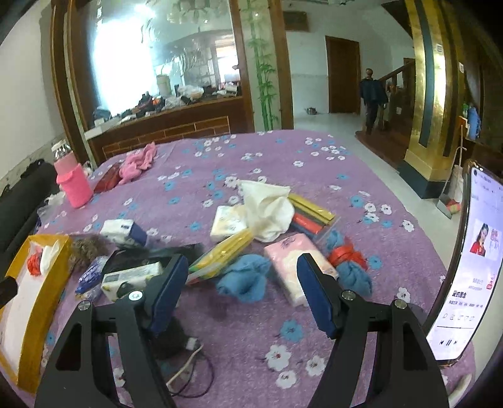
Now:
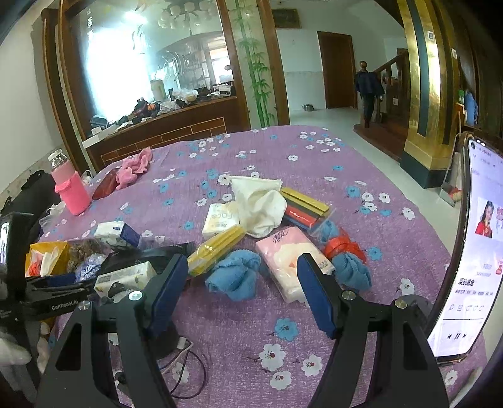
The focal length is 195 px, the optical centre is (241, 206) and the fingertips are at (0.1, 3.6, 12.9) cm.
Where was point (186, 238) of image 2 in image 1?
[193, 239]
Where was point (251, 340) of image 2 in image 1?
[258, 342]
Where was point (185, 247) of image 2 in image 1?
[193, 248]
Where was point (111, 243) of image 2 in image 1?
[118, 241]
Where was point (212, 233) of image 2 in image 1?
[221, 236]
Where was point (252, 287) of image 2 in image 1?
[262, 290]
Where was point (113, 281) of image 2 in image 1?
[122, 281]
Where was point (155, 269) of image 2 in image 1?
[163, 270]
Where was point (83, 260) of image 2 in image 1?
[85, 257]
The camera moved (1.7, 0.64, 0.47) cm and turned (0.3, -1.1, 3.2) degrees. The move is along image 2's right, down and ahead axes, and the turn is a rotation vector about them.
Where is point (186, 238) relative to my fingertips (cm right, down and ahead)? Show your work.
Match in image 1: (193, 239)
Lens distortion: small
With the camera's turn undone = (193, 239) rotated by (-0.3, 1.1, -3.2) degrees = (199, 242)
Shift in x = 199 - 186 = 13 px
Pixels from centre = 199 - 241 = -42 px
Depth = (focal length · move right - pixels from centre · move ahead) / shift = (195 · 1.7 - (-42) · 0.47) / 13 = (331.5 - (-19.74)) / 13 = 351.24 / 13 = 27.0 cm
Right of the camera ≈ -7.9 cm
Down from the camera ≈ 4.7 cm
Offset = (right, down, depth) - fingertips = (-7.9, 4.7, 27.0) - (0.1, 3.6, 12.9) = (-8.0, 1.1, 14.1) cm
Between the fingers? no
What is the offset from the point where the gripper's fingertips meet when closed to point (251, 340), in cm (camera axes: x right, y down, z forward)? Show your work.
Match in image 1: (258, 342)
Lens distortion: too large to triangulate
Depth ≈ 14.3 cm
Right of the camera ≈ 0.9 cm
Down from the camera ≈ 12.1 cm
Offset = (right, down, depth) - fingertips = (0.9, 12.1, 14.3) - (0.1, 3.6, 12.9) = (0.8, 8.5, 1.4) cm
Between the fingers? no
